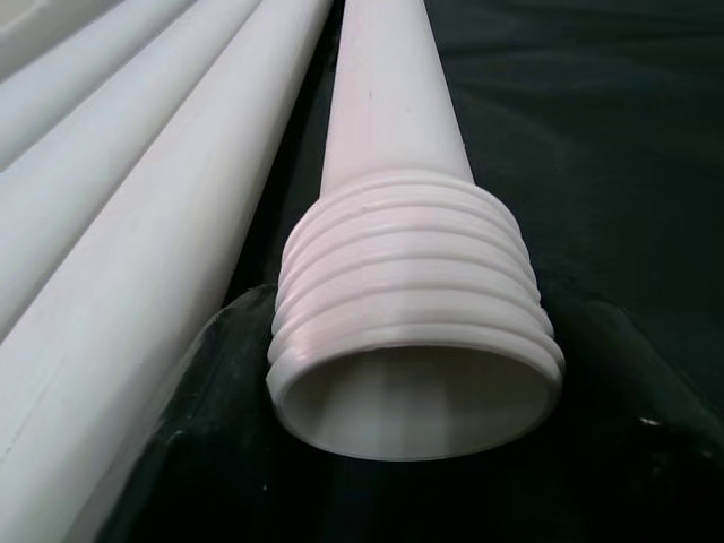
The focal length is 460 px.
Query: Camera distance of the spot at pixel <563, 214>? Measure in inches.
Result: The camera is 5.0 in from the spot at pixel <563, 214>.
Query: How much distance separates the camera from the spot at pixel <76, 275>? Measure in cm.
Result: That's 9.4 cm.
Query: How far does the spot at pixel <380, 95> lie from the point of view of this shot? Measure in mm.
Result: Maybe 118 mm.
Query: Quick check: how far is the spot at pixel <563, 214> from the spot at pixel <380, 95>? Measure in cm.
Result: About 6.1 cm apart.
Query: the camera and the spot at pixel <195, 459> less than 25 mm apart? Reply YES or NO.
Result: NO
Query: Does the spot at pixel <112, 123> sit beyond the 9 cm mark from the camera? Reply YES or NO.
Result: YES
